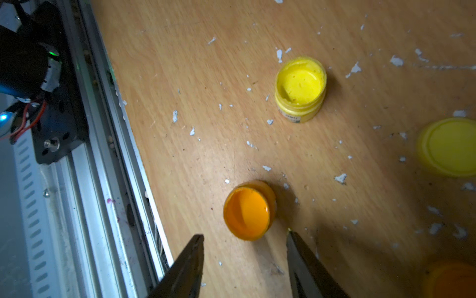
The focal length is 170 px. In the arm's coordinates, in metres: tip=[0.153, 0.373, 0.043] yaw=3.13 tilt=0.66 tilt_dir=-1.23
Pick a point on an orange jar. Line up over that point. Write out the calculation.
Orange jar: at (247, 210)
Going straight down, the gripper lands at: (244, 238)
Gap right in the image ≈ 0.001 m
Gap up in the image ≈ 0.015 m
Image right, in the arm's axes = (cos(yaw), sin(yaw)) = (cos(3.13), sin(3.13)) = (-1.000, 0.012)
Image up, in the arm's axes = (-sin(yaw), cos(yaw)) = (-0.012, -1.000)
Move = gap right × image right + gap up × image up = 0.001 × (-1.000, 0.012) + 0.015 × (-0.012, -1.000) = (-0.001, -0.015) m
Target = tip + move = (0.153, 0.373) + (-0.001, -0.015) = (0.152, 0.358) m
Distance to move = √((-0.001)² + (-0.015)²) = 0.015 m
Lined up already (within 0.02 m)? 0.015 < 0.02, so yes
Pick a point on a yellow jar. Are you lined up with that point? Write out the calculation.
Yellow jar: at (300, 89)
Going straight down, the gripper lands at: (244, 238)
Gap right in the image ≈ 0.035 m
Gap up in the image ≈ 0.085 m
Image right, in the arm's axes = (cos(yaw), sin(yaw)) = (cos(3.13), sin(3.13)) = (-1.000, 0.012)
Image up, in the arm's axes = (-sin(yaw), cos(yaw)) = (-0.012, -1.000)
Move = gap right × image right + gap up × image up = 0.035 × (-1.000, 0.012) + 0.085 × (-0.012, -1.000) = (-0.036, -0.085) m
Target = tip + move = (0.153, 0.373) + (-0.036, -0.085) = (0.117, 0.288) m
Distance to move = √((-0.036)² + (-0.085)²) = 0.092 m
Lined up (within 0.02 m)? 0.092 ≥ 0.02, so no
